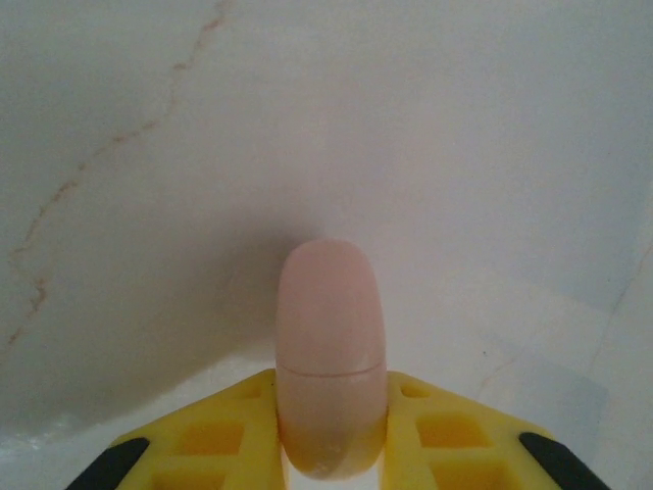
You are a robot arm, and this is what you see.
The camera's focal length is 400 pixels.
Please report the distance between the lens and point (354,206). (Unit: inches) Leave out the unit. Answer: 4.4
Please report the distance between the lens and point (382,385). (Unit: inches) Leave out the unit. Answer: 2.7
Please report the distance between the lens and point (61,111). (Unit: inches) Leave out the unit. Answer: 2.8
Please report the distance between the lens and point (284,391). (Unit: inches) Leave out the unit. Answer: 2.7
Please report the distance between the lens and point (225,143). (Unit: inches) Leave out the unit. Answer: 3.5
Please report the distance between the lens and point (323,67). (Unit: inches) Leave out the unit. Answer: 3.8
